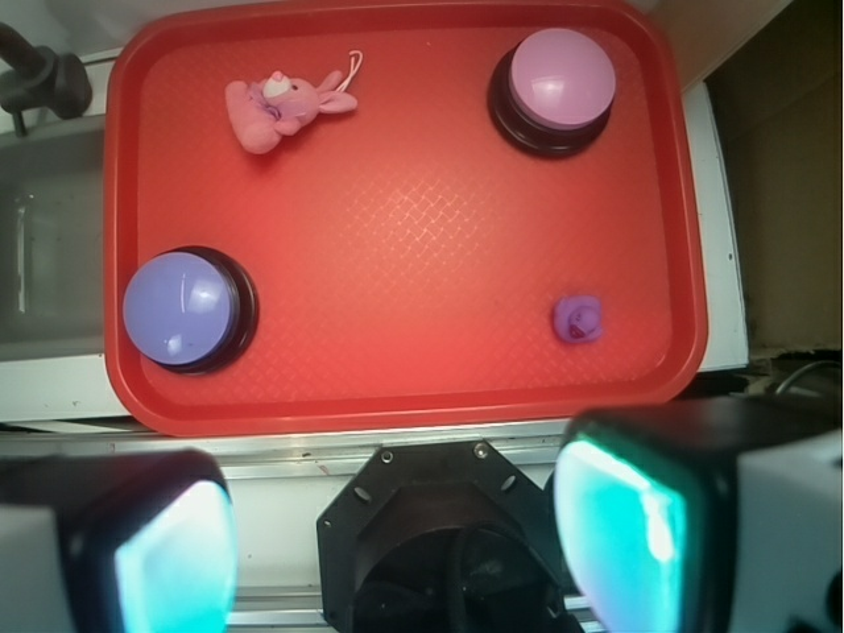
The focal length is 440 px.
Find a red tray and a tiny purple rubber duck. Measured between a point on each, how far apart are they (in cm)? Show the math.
Red tray: at (422, 249), depth ≈ 29.8 cm
Tiny purple rubber duck: at (578, 318), depth ≈ 28.0 cm
Difference in the image plane ≈ 11.0 cm
Depth difference = 29.8 - 28.0 = 1.8 cm
Total distance = √(difference in the image plane² + depth difference²) = √(11.0² + 1.8²) = 11.1 cm
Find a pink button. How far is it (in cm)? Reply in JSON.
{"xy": [558, 82], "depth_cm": 27.6}
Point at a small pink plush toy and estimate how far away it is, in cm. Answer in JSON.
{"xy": [281, 104], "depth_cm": 27.5}
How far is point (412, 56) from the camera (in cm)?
30.6
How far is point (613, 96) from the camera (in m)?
0.280
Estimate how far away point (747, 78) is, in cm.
29.5
